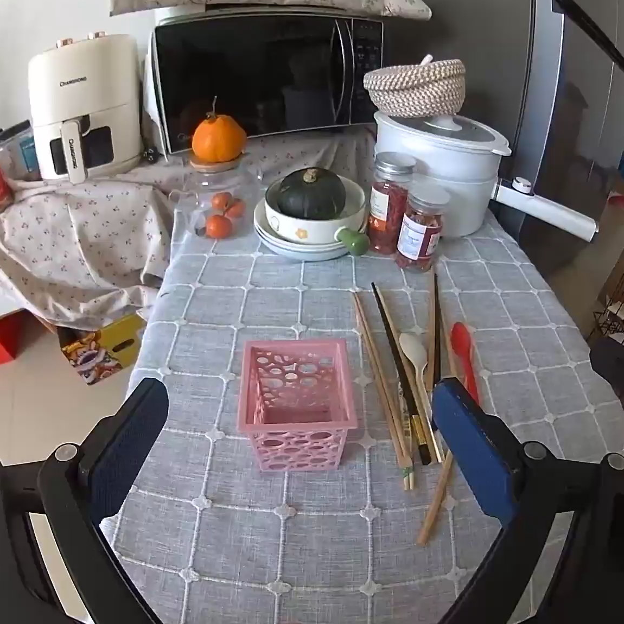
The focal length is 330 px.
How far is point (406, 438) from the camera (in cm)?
28.2
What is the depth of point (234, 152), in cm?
45.6
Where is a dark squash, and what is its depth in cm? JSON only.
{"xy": [310, 194], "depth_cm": 44.7}
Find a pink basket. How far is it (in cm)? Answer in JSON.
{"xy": [298, 414], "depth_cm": 30.7}
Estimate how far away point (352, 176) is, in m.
0.781
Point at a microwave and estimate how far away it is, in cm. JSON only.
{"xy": [280, 69], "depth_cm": 52.6}
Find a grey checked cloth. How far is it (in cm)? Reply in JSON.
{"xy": [223, 542], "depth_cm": 20.9}
